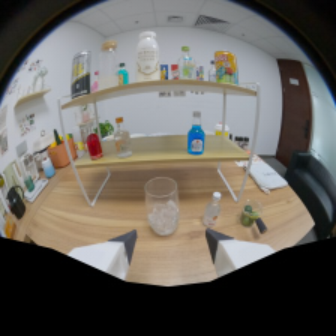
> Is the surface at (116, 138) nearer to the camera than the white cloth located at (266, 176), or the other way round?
It looks like the surface at (116, 138) is nearer.
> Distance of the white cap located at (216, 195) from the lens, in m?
Its depth is about 0.264 m.
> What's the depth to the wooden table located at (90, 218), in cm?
Estimated at 32.8 cm.
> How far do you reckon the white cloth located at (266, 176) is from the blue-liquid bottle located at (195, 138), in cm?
Just about 40.7 cm.
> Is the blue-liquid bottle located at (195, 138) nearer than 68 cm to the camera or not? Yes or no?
yes
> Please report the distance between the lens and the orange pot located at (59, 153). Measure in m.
Its depth is about 0.575 m.
